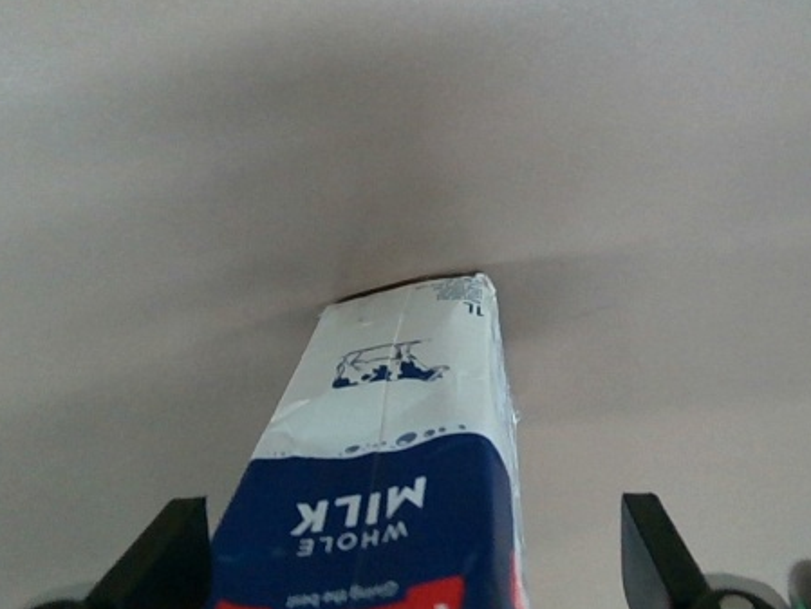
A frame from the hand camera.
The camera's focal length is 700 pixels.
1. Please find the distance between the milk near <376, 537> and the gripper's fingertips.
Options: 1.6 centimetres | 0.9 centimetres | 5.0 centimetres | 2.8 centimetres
2.8 centimetres
